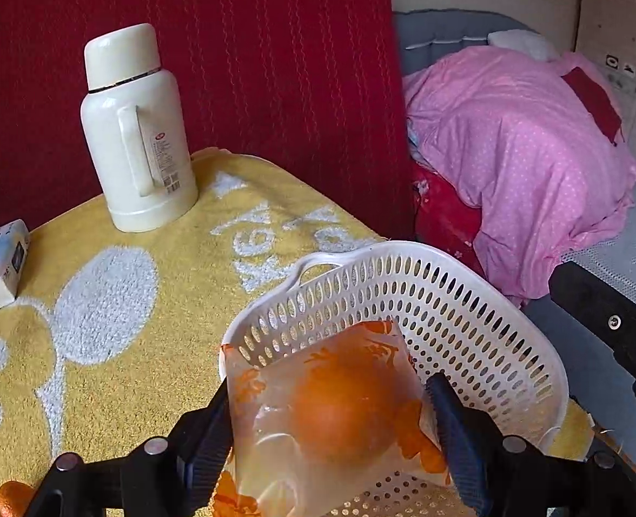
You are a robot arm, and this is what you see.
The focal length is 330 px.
distance camera to the spot at pixel column 273, row 120 ... 917 mm
the spot at pixel column 464, row 290 distance to camera ... 208 mm
viewer distance to the spot at pixel column 507, row 433 ... 156 mm
nearer of the spot at pixel column 297, row 384 and the spot at pixel column 188, row 443 ... The spot at pixel column 188, row 443
closer one (the spot at pixel column 496, row 224, the spot at pixel column 435, row 13) ... The spot at pixel column 496, row 224
